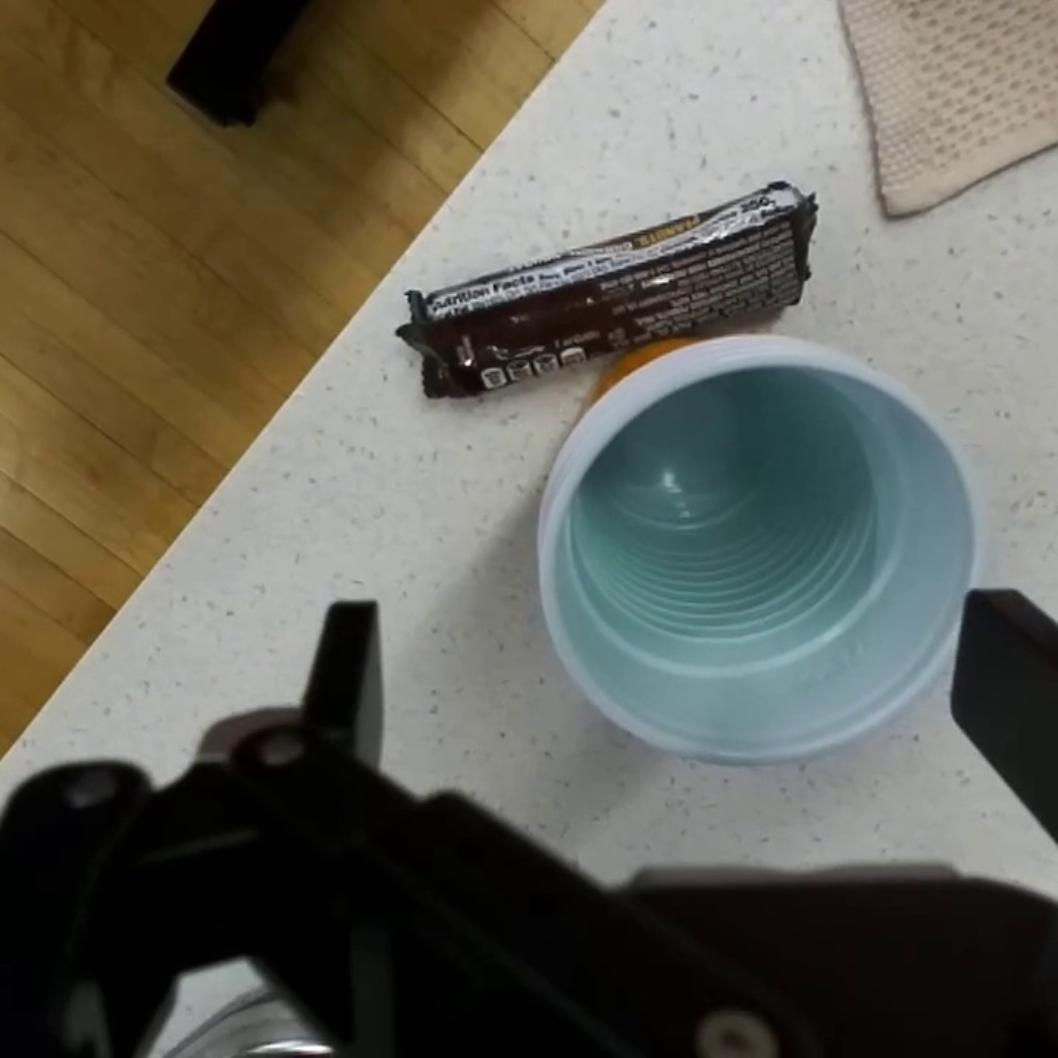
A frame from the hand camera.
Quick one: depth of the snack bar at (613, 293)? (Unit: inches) Maybe 12.6 in.
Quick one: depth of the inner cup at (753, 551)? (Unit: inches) Maybe 12.8 in.
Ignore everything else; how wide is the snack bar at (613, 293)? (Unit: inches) That'd be about 1.3 in.
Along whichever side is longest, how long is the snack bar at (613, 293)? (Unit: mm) Probably 122 mm.
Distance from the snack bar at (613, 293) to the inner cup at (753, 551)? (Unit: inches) Close to 3.5 in.
